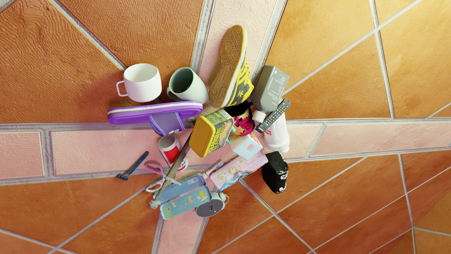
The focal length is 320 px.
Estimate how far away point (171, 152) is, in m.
1.047
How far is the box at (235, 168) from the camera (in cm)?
127.3
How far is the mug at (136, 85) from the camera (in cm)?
85.3
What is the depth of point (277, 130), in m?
1.106
